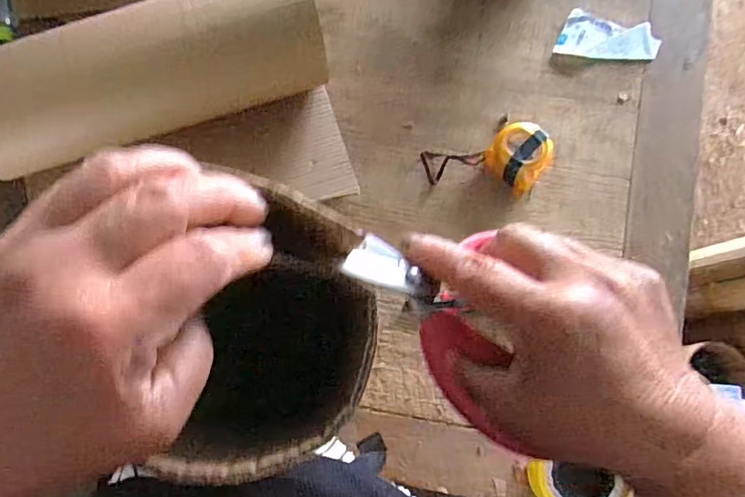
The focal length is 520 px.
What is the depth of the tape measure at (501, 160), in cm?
70.1
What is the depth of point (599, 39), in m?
0.73
